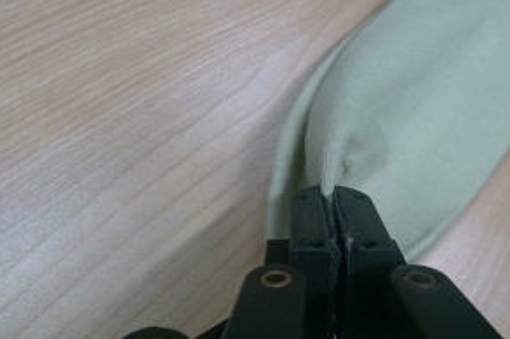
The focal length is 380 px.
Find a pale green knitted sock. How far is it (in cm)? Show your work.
Position in the image: (427, 91)
Opposite edges: (351, 39), (490, 173)
Apparent size = √((490 - 351)² + (173 - 39)²) = 193 px
Physical size ≈ 7.5 cm
Depth = focal length · physical size / apparent size = 380 · 7.5 / 193 = 14.8 cm
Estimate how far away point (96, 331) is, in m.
0.110
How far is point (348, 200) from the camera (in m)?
0.100
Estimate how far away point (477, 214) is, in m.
0.147
